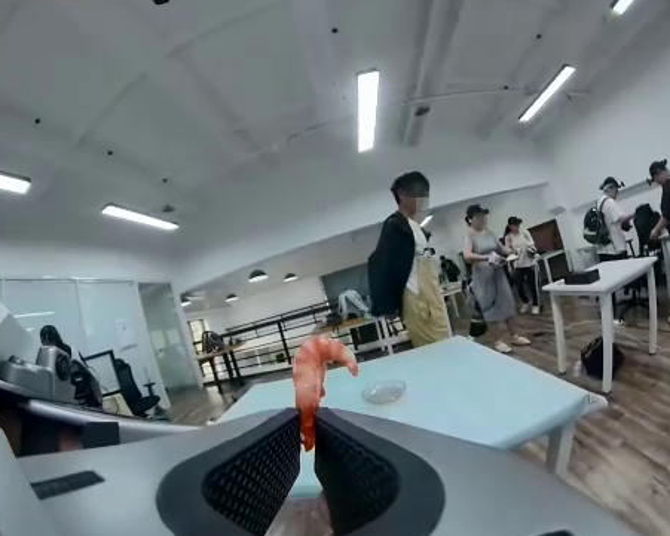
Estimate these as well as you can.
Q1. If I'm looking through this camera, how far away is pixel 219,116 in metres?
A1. 2.36

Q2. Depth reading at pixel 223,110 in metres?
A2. 2.31

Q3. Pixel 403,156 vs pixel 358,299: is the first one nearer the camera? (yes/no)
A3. No.

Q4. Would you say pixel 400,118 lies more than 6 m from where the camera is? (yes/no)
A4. No.

